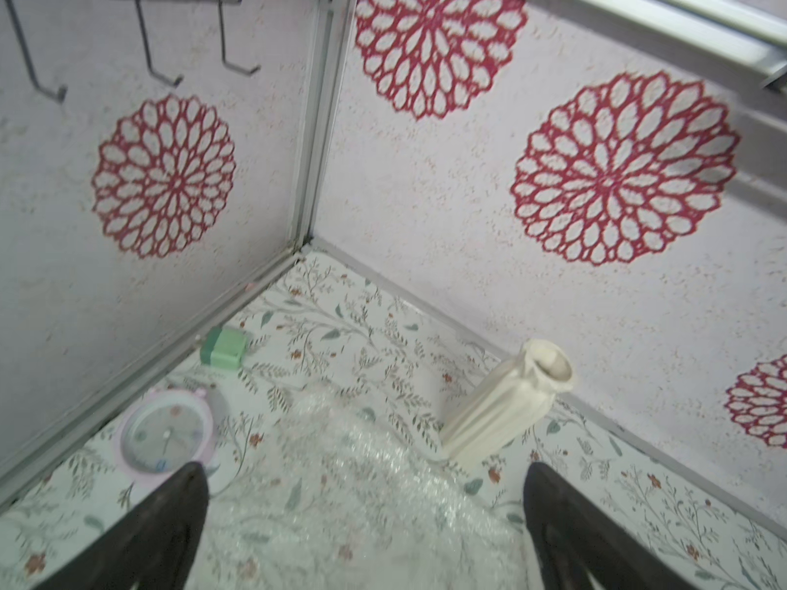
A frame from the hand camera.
<question>When packing items in order from the camera's right side to its left side, would the gripper be packed before the pink alarm clock @ [164, 437]?</question>
<answer>yes</answer>
<question>To set a block down between the pink alarm clock @ [164, 437] and the cream ribbed vase @ [511, 400] in the image, which side of the pink alarm clock @ [164, 437] should it go on, left or right?</question>
<answer>right</answer>
<question>Reading the camera's view from left to right, is the gripper reached after the cream ribbed vase @ [511, 400]?</question>
<answer>no</answer>
